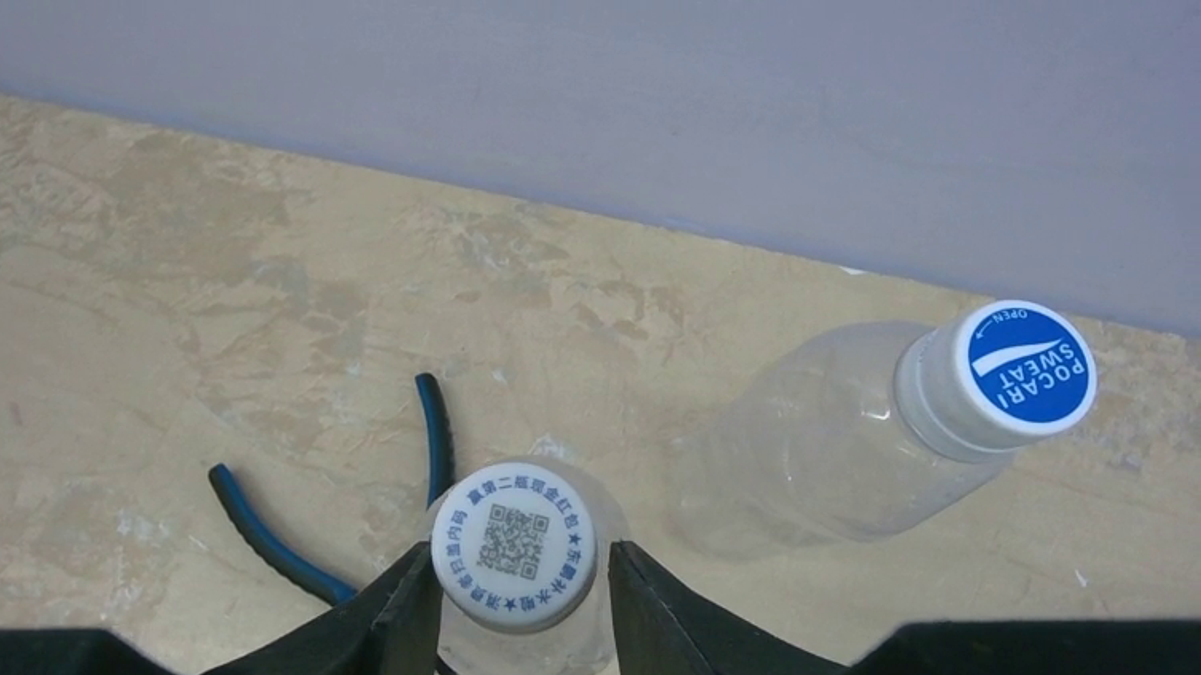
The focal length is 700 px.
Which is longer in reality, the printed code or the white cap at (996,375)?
the white cap
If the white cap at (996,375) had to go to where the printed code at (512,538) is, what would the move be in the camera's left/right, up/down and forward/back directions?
9.7 cm left, 2.9 cm down, 1.4 cm back
